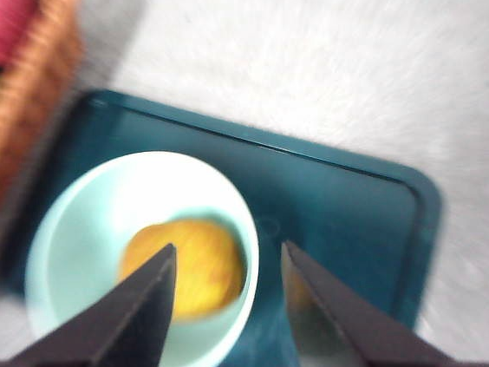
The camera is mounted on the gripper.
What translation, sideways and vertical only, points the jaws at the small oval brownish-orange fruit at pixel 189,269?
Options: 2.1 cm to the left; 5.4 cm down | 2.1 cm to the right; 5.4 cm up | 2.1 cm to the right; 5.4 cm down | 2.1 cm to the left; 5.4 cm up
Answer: 2.1 cm to the left; 5.4 cm down
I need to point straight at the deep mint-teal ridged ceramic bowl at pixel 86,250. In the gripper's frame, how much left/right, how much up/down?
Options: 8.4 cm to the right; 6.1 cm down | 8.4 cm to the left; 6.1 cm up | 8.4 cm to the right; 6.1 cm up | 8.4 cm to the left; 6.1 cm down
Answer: 8.4 cm to the left; 6.1 cm down
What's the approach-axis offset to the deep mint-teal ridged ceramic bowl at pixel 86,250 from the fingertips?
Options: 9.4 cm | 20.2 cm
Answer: 9.4 cm
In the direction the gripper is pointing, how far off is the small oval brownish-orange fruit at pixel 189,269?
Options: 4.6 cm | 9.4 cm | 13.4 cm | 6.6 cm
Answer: 6.6 cm
